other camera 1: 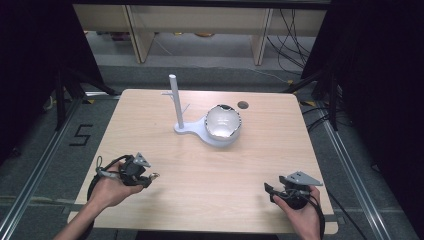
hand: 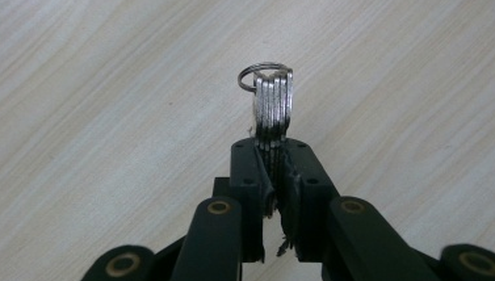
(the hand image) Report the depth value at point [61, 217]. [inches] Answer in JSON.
{"estimate_in": 6.2}
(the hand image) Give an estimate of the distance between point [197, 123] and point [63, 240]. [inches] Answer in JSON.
{"estimate_in": 3.9}
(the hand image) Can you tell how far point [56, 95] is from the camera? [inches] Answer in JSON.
{"estimate_in": 6.6}
